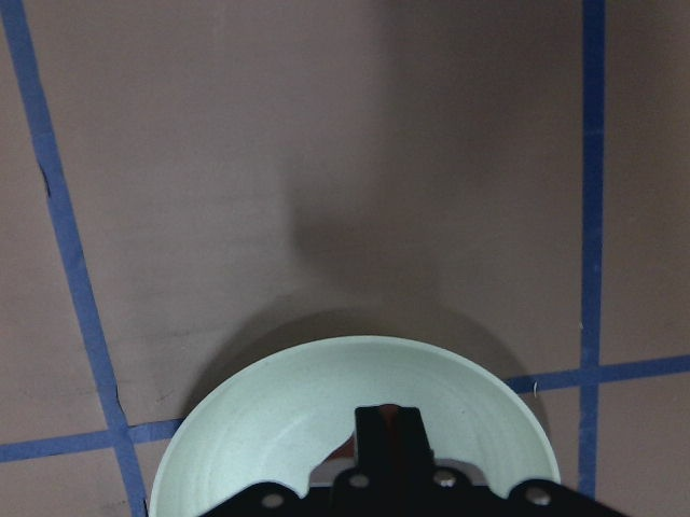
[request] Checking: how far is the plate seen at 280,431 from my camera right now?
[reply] 0.255 m
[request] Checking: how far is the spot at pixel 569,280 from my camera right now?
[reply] 0.248 m
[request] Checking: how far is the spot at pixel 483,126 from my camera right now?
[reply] 0.229 m
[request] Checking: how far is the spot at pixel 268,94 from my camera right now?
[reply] 0.221 m
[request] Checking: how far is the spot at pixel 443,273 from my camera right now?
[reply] 0.244 m
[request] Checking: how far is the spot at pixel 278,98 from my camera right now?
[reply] 0.222 m
